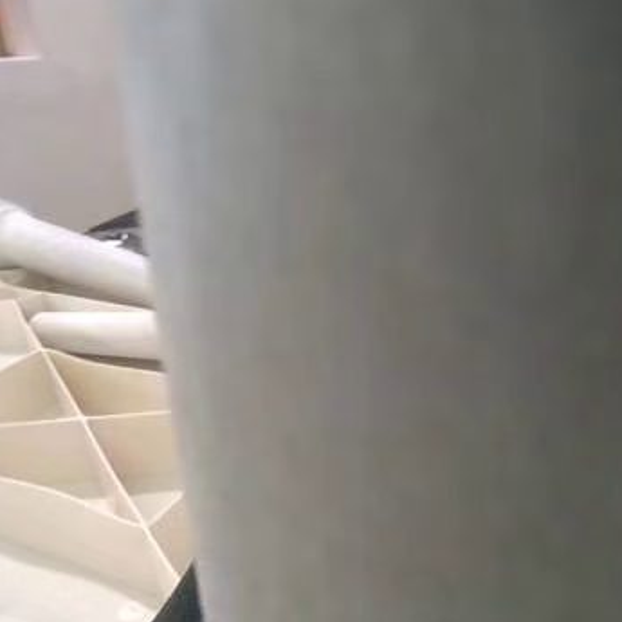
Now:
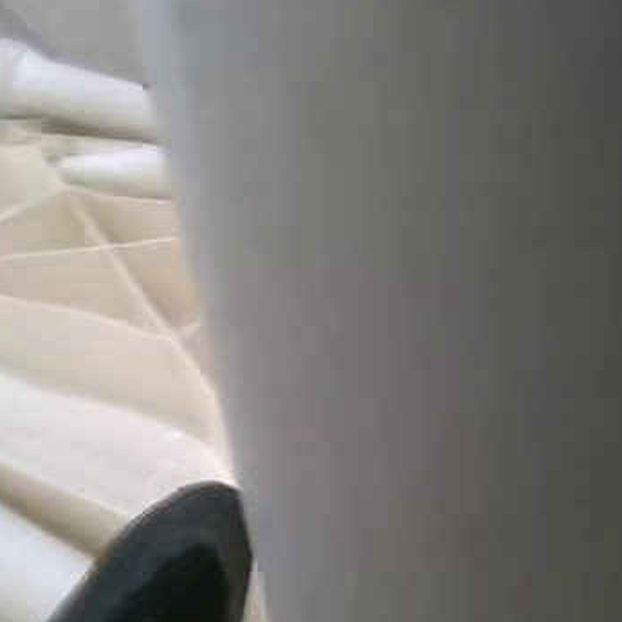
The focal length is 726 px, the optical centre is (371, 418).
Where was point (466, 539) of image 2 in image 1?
out of view
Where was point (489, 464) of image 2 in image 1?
out of view
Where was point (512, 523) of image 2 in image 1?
out of view
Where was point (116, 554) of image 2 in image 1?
on the gripper
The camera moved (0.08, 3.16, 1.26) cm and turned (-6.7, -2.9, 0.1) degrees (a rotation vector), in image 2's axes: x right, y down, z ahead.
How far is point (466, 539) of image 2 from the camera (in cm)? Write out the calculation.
Same point in image 1: out of view, so can't triangulate
Depth by eye ≈ 5.5 cm
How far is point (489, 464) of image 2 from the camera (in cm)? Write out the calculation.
Same point in image 1: out of view, so can't triangulate
Depth by eye ≈ 5.2 cm
